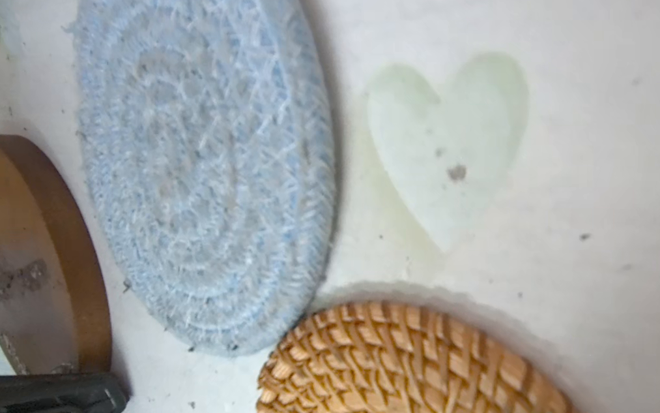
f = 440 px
**The surface at 163,274 is how far from the camera? I need it in cm. Leave out the unit.**
14.3

**Compute the depth of the surface at 656,161 in camera coordinates. I need it in cm. Leave out the unit.**
5.6

**Tell me the distance between the camera and the surface at 317,254. I need it in cm. Leave out the unit.**
10.1

